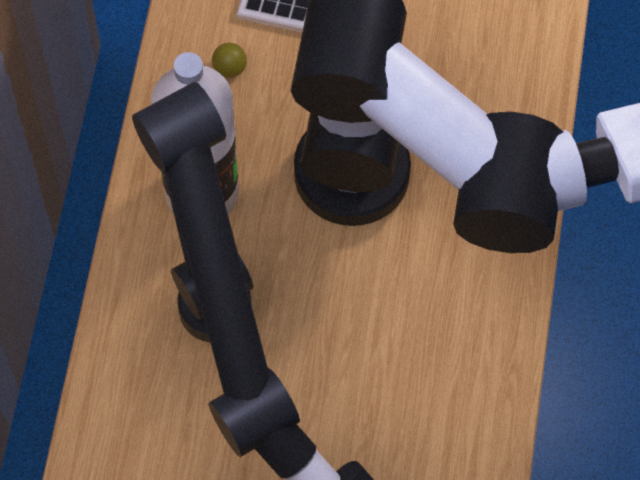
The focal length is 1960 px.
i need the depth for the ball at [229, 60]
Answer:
It's 2.36 meters away.
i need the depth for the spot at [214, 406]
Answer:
It's 1.95 meters away.
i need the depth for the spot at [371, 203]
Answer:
It's 2.29 meters away.
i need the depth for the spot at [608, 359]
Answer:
It's 3.13 meters away.
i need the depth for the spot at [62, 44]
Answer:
It's 3.02 meters away.
